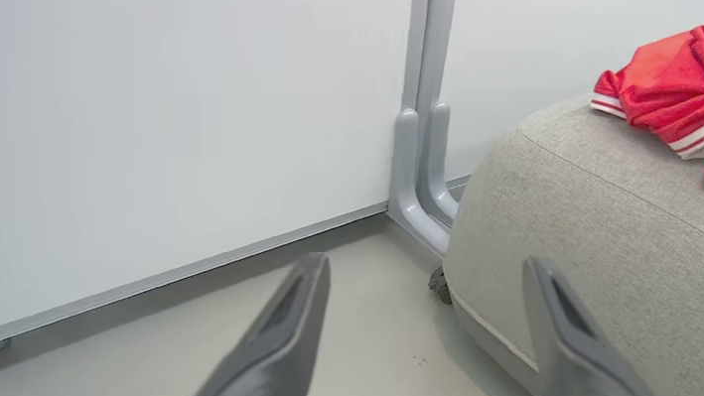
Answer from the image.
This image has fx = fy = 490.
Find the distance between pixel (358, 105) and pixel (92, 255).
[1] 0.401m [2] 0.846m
[1] 0.401m
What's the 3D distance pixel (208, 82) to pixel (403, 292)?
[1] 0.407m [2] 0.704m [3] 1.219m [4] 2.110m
[1] 0.407m
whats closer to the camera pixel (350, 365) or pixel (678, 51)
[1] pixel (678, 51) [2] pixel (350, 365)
[1] pixel (678, 51)
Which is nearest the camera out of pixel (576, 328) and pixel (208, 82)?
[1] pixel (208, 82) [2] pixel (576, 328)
[2] pixel (576, 328)
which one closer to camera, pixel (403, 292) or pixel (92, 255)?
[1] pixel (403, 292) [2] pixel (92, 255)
[2] pixel (92, 255)
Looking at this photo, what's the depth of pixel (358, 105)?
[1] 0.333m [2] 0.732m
[2] 0.732m
